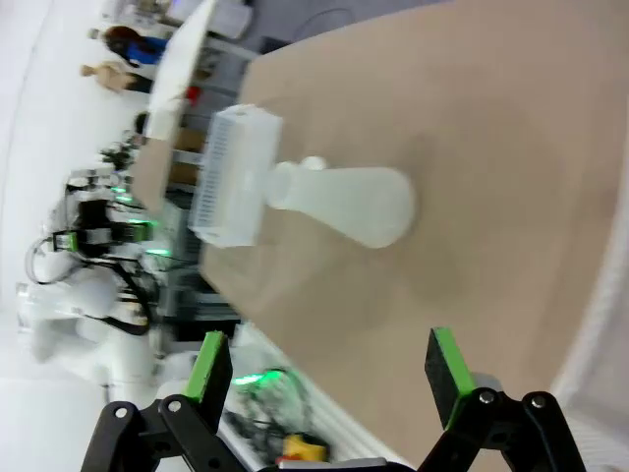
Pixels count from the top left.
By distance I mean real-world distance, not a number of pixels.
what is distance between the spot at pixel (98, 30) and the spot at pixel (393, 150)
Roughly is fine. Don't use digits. Fourteen feet
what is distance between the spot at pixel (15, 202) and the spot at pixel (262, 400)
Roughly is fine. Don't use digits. Thirteen feet
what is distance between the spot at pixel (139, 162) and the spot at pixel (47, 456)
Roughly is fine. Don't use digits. Seven feet
